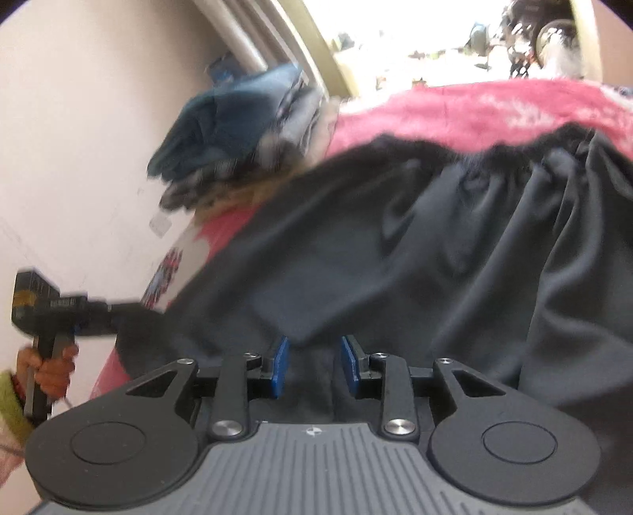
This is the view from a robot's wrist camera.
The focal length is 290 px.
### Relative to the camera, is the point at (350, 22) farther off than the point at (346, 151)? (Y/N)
Y

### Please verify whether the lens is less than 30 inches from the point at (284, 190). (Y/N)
Y

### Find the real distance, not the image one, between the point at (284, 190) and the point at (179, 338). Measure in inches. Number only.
8.0

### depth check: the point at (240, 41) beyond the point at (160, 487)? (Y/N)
Y

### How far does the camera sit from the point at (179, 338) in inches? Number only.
10.9

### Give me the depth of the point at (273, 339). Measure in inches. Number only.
9.1

